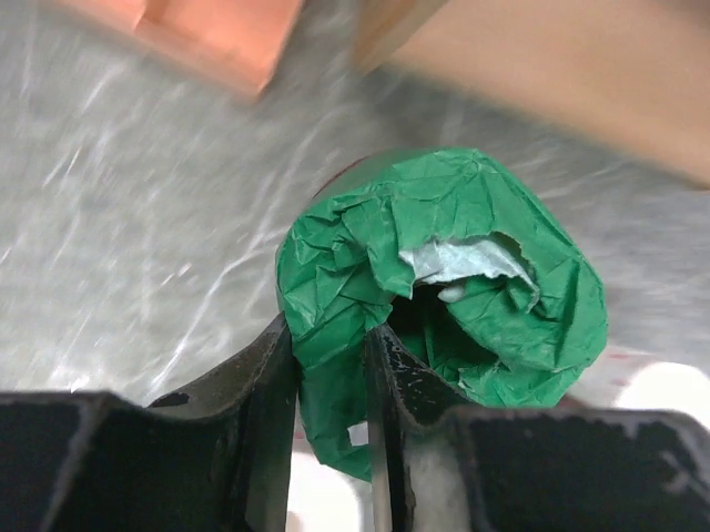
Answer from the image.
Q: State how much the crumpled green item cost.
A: I can't tell its price from the photo.
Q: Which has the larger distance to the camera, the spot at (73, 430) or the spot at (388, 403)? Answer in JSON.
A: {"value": "spot at (388, 403)"}
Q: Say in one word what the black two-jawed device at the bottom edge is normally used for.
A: Grasping
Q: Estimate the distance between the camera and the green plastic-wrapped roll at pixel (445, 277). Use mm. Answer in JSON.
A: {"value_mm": 104}
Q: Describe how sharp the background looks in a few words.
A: Blurry and out of focus
